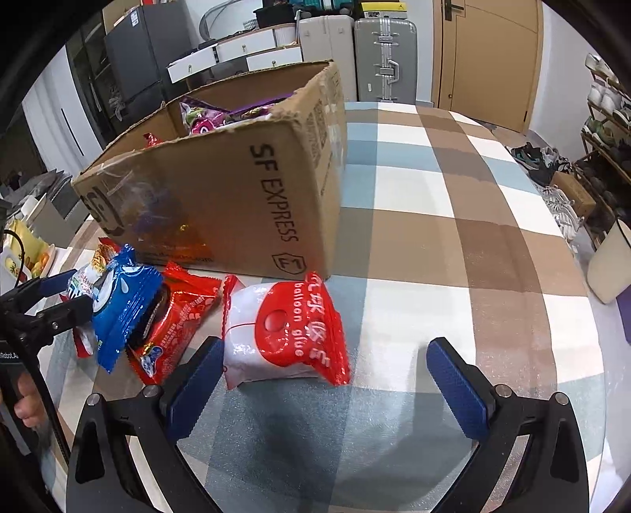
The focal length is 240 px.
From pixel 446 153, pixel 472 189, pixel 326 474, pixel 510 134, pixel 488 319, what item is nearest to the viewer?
pixel 326 474

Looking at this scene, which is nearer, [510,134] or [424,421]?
[424,421]

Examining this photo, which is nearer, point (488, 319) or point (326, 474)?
point (326, 474)

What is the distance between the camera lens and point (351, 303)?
13.5cm

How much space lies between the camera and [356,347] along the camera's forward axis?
0.120m

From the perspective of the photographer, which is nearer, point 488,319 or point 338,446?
point 338,446

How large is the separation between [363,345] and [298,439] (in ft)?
0.193

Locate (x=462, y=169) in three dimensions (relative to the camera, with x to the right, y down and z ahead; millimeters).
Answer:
(138, -106, 204)

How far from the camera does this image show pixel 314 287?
0.115 m

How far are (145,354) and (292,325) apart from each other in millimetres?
80

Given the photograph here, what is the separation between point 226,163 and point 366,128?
0.260 meters

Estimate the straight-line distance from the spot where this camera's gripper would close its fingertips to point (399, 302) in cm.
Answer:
4.4

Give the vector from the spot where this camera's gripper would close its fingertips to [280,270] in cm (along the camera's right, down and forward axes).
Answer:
(-2.7, -3.8, 0.5)

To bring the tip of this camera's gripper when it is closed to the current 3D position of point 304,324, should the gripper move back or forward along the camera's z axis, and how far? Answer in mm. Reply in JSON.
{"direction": "back", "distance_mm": 26}

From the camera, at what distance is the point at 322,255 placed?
12.0 cm

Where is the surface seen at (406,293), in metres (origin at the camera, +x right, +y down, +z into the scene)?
(0.045, 0.012, 0.135)

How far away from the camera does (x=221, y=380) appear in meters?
0.114

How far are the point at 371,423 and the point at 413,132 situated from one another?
0.311 meters

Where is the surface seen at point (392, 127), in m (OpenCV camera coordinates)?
(0.086, -0.191, 0.268)

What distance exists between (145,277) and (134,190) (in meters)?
0.047

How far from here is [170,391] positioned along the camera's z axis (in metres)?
0.062

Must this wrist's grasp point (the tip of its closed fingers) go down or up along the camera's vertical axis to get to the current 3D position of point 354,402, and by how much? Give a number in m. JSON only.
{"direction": "down", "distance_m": 0.026}

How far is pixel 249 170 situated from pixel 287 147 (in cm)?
1.7

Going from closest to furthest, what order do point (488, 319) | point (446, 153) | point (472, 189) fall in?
point (488, 319) → point (472, 189) → point (446, 153)

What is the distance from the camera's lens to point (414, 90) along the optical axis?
105.4 cm

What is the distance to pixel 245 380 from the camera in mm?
105

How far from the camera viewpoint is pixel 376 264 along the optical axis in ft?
0.485
